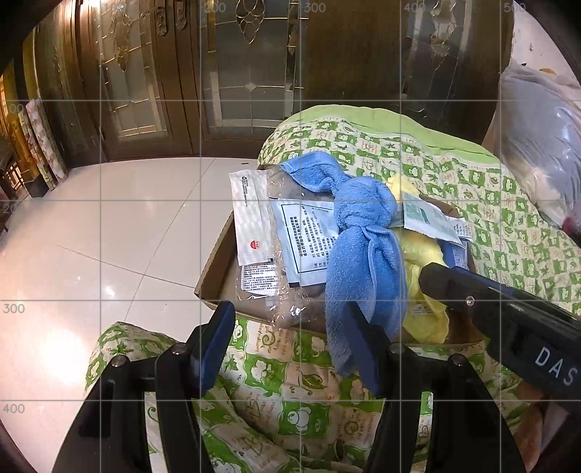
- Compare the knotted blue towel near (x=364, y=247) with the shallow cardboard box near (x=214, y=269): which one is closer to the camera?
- the knotted blue towel
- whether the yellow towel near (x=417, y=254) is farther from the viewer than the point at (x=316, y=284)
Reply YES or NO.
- YES
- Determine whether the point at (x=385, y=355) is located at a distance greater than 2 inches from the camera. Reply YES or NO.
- YES
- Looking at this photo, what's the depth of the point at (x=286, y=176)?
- approx. 9.3 inches
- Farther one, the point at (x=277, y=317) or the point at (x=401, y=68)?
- the point at (x=401, y=68)
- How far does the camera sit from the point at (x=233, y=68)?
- approx. 30.5 inches
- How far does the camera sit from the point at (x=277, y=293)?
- approx. 6.8 inches
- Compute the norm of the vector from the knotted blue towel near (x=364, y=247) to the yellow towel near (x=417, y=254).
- approx. 2.8 inches
